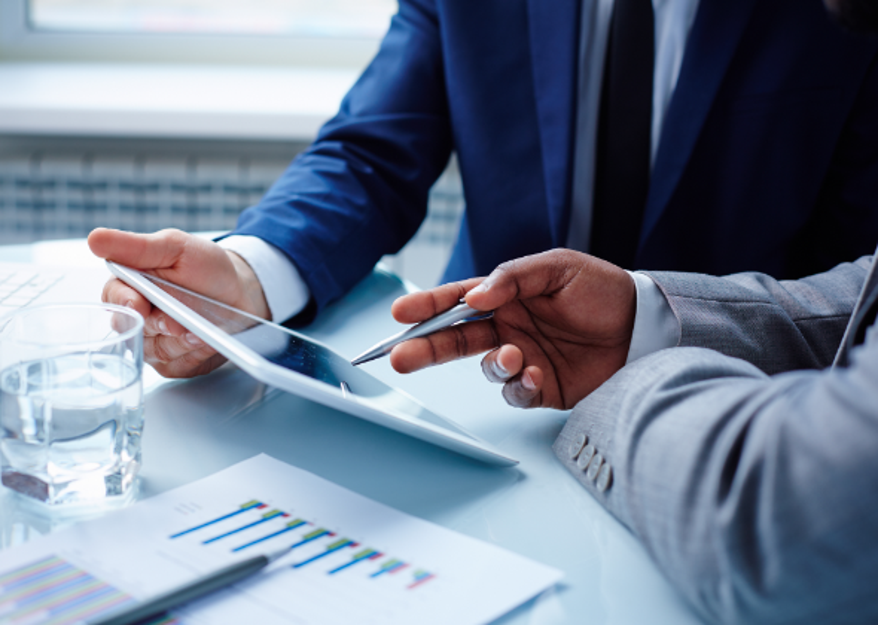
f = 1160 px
**Estimate depth: the tablet screen at (304, 354). Report lengths in cm. Tell me briefly.**
Somewhere near 60.0 centimetres.

**Can you tell how far the shirt cuff at (652, 320) is from the camera (cm)? Tell me briefly.**
Looks like 67.9 centimetres.

**How far does the camera sit from point (3, 401) (cm)? Tell me briefly.**
I'd estimate 54.6 centimetres.

**The white tablet at (304, 366) is less than 30 centimetres from camera, true? True or false?**
false

**how far is the tablet screen at (304, 354) from the shirt cuff at (652, 320) in real life
Report lengths in cm. Tell me briefly.**
21.0 centimetres or so.

